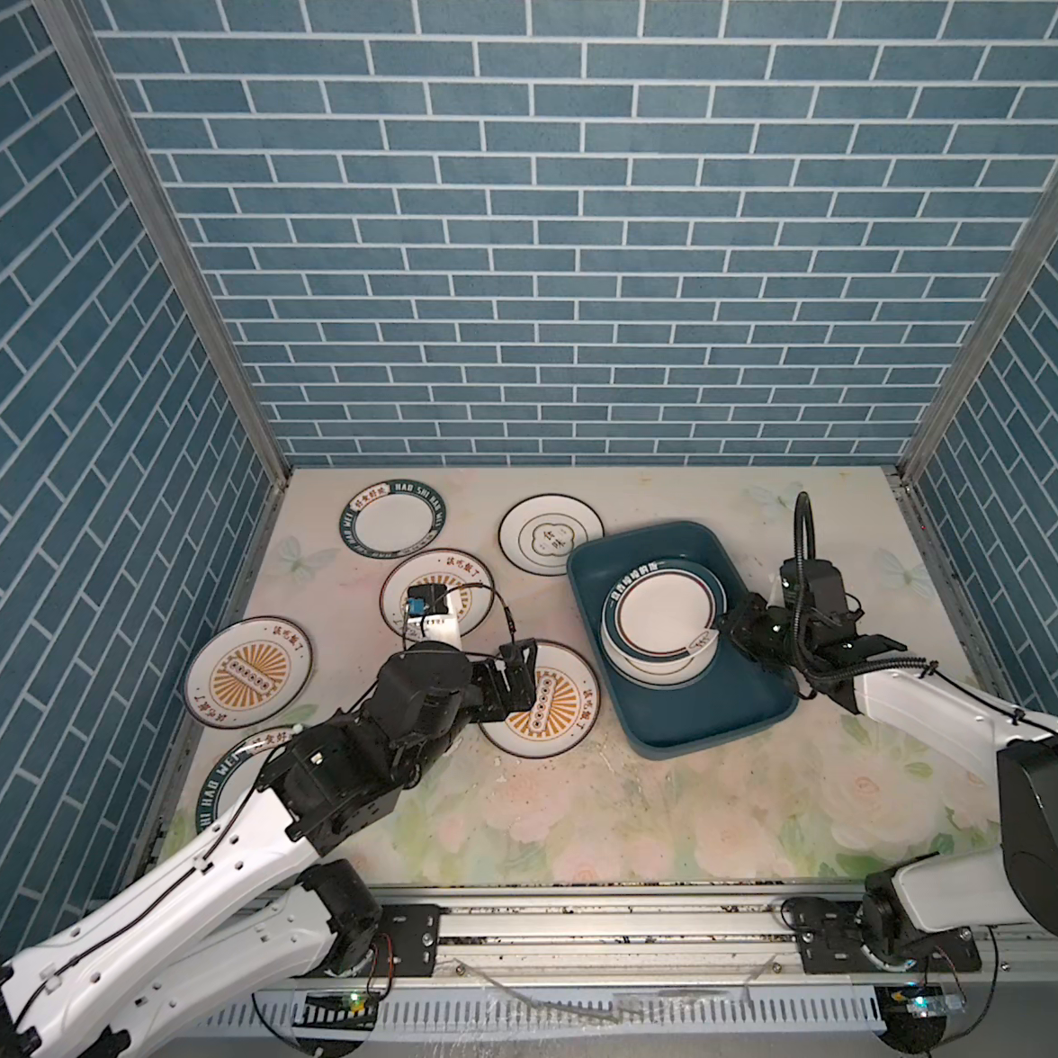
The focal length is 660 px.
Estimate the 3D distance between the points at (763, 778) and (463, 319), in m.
0.807
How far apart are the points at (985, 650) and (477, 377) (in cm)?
94.1
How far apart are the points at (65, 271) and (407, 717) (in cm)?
67.3
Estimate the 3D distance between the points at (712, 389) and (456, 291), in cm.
46.3
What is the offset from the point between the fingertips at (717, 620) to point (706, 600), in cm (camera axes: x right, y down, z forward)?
-0.7, -2.3, 4.1
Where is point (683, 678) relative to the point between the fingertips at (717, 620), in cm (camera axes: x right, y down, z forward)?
-4.4, 8.6, 2.0
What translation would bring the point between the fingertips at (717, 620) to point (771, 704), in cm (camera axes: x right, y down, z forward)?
7.8, 12.0, 0.9
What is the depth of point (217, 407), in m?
1.093
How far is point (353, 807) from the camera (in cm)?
49.6
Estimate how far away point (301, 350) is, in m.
1.101
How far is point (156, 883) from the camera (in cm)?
44.7
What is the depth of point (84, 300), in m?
0.787
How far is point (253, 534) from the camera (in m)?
1.209
